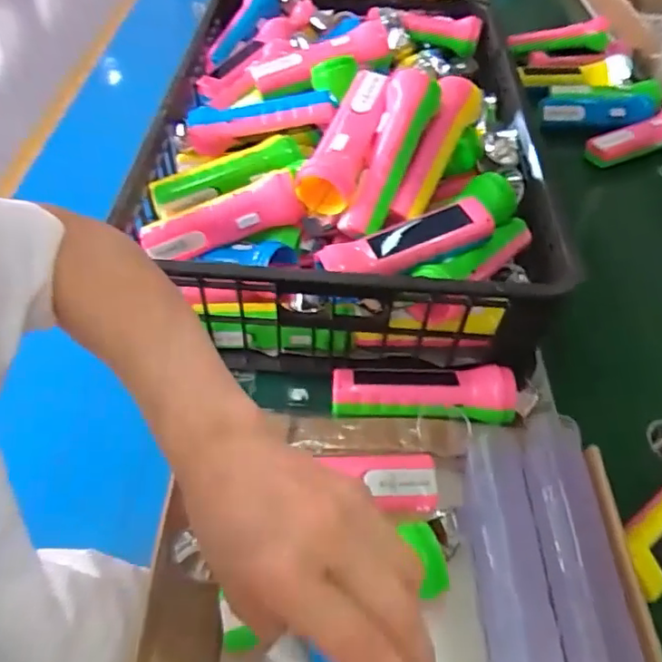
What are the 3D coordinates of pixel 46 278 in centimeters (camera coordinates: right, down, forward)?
(-16.0, -3.0, 31.4)

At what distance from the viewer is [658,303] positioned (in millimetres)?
775

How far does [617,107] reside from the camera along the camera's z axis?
84.6cm

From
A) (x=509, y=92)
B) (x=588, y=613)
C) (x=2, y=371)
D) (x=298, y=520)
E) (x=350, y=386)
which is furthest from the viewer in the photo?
(x=509, y=92)

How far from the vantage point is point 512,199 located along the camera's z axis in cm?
57.6

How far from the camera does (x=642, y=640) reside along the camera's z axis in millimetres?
369

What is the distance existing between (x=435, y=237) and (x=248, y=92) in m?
0.335

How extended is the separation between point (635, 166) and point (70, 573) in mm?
896

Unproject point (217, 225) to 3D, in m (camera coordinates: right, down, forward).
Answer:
(-0.108, -0.100, 0.533)

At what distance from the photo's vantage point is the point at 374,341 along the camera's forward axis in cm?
53.7

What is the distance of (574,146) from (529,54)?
0.215m

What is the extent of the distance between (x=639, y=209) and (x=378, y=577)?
761 millimetres

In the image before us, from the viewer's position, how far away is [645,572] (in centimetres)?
43.2

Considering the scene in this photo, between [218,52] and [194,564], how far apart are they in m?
0.645

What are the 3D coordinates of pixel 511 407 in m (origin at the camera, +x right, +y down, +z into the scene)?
(0.155, 0.065, 0.502)

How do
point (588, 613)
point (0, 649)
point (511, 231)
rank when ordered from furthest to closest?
point (511, 231), point (588, 613), point (0, 649)

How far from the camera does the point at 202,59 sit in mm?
718

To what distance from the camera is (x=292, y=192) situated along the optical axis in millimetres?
529

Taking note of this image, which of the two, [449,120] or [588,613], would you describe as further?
[449,120]

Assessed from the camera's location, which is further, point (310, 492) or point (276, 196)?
point (276, 196)

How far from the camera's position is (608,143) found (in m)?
0.795

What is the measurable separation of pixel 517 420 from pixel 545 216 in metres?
0.191

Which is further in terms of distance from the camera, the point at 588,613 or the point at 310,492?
the point at 588,613
